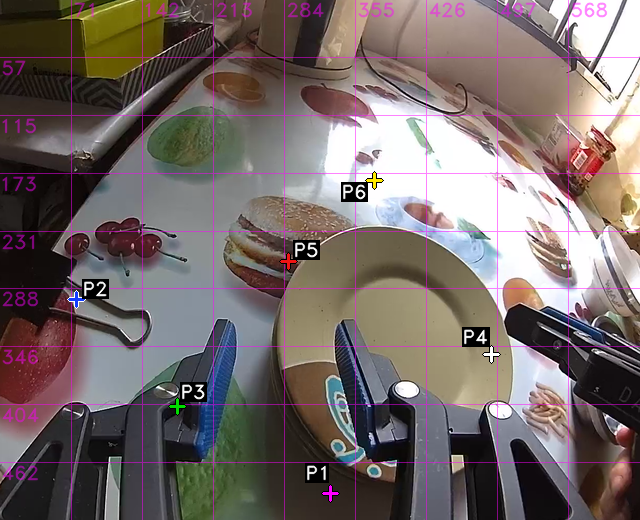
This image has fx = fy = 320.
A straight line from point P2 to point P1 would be 18 centimetres long.
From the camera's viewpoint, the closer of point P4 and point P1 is point P1.
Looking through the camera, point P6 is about 28 centimetres away.
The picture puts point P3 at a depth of 7 centimetres.
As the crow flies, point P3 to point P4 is 18 centimetres.
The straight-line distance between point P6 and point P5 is 12 centimetres.
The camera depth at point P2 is 15 centimetres.
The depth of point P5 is 21 centimetres.
